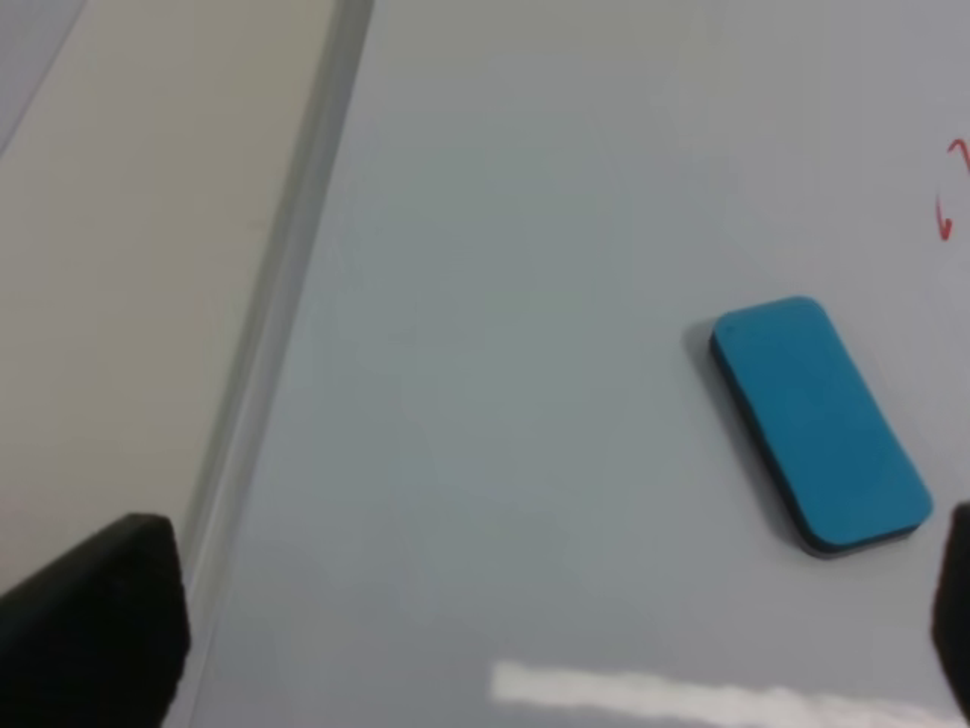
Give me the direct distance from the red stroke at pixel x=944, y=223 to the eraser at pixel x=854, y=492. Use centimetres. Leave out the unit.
16.1
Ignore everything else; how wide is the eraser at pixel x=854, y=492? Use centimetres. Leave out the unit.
5.2
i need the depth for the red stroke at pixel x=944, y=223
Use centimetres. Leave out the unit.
45.4
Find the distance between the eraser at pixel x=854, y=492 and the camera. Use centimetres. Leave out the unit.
37.5
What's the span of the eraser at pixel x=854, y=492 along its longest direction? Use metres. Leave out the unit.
0.113
